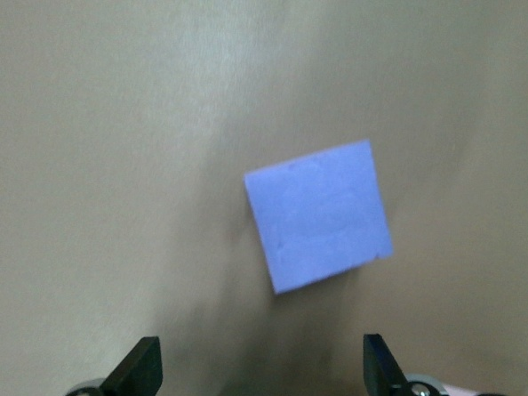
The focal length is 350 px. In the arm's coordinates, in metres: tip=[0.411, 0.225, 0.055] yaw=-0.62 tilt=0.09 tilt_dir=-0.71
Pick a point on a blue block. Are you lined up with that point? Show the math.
Blue block: pixel (316, 206)
Where the gripper would land: (260, 294)
Offset right in the picture ~ 0.028 m
Offset up in the picture ~ 0.063 m
Picture right, in the arm's axes = (cos(yaw), sin(yaw)) = (cos(-0.62), sin(-0.62)) = (0.814, -0.581)
Picture up, in the arm's axes = (-sin(yaw), cos(yaw)) = (0.581, 0.814)
Move = offset right * picture right + offset up * picture up = 0.028 * (0.814, -0.581) + 0.063 * (0.581, 0.814) = (0.059, 0.035) m
Goal = tip + move = (0.411, 0.225) + (0.059, 0.035) = (0.470, 0.260) m
Distance to move = sqrt(0.059**2 + 0.035**2) = 0.069 m
Lined up (within 0.02 m)? 0.069 >= 0.02, so no
